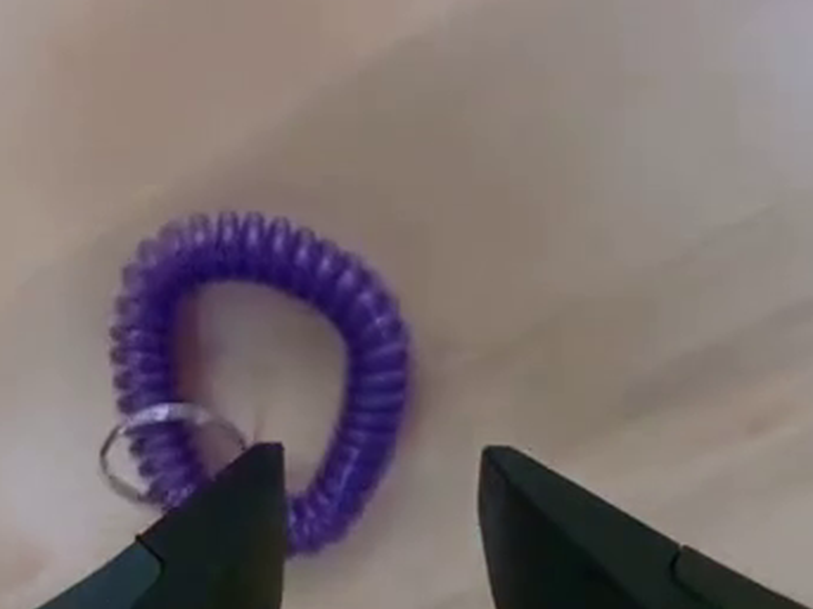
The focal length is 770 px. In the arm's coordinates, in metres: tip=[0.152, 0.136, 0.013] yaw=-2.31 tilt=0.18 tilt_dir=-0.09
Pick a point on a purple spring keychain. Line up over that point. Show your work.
Purple spring keychain: at (257, 370)
Spot straight below the gripper: (400, 450)
Error right in the picture ~ -0.024 m
Error up in the picture ~ 0.012 m
Picture right, in the arm's axes = (cos(yaw), sin(yaw)) = (cos(-2.31), sin(-2.31)) = (-0.674, -0.739)
Picture up, in the arm's axes = (-sin(yaw), cos(yaw)) = (0.739, -0.674)
Move = error right * picture right + error up * picture up = -0.024 * (-0.674, -0.739) + 0.012 * (0.739, -0.674) = (0.025, 0.010) m
New position = tip + move = (0.152, 0.136) + (0.025, 0.010) = (0.177, 0.146) m
Distance to move = sqrt(0.025**2 + 0.010**2) = 0.027 m
Lined up to begin with (within 0.02 m)? 0.027 >= 0.02, so no
